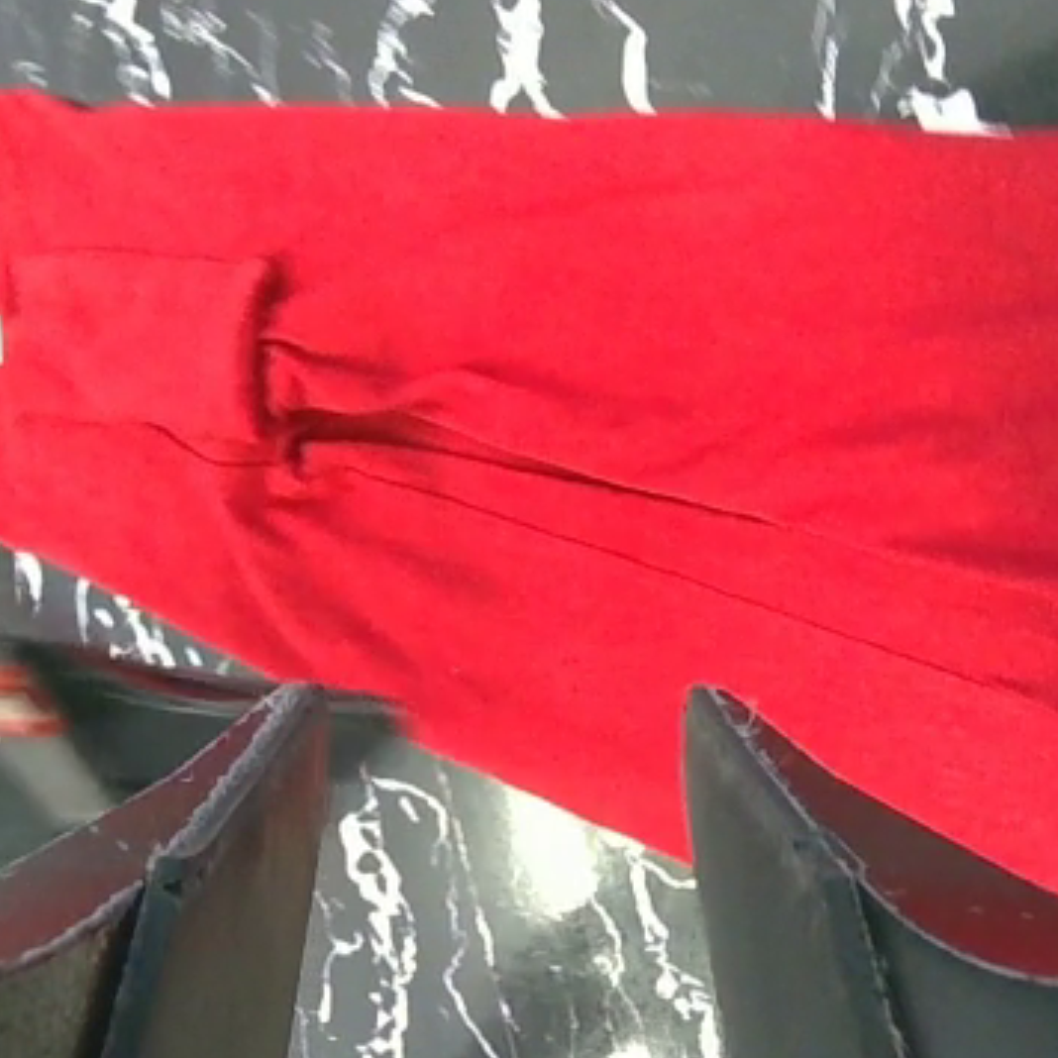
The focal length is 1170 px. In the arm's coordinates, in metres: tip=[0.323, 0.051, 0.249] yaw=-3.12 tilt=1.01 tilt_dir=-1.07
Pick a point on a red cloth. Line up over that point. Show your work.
Red cloth: at (1014, 459)
Where the gripper would land: (981, 610)
Offset right in the image ~ 0.010 m
Offset up in the image ~ 0.044 m
Image right, in the arm's axes = (cos(yaw), sin(yaw)) = (cos(-3.12), sin(-3.12)) = (-1.000, -0.022)
Image up, in the arm's axes = (-sin(yaw), cos(yaw)) = (0.022, -1.000)
Move = offset right * image right + offset up * image up = 0.010 * (-1.000, -0.022) + 0.044 * (0.022, -1.000) = (-0.009, -0.044) m
New position = tip + move = (0.323, 0.051) + (-0.009, -0.044) = (0.314, 0.007) m
Length of the move = sqrt((-0.009)**2 + (-0.044)**2) = 0.045 m
Already lined up (within 0.02 m)? 0.045 >= 0.02, so no
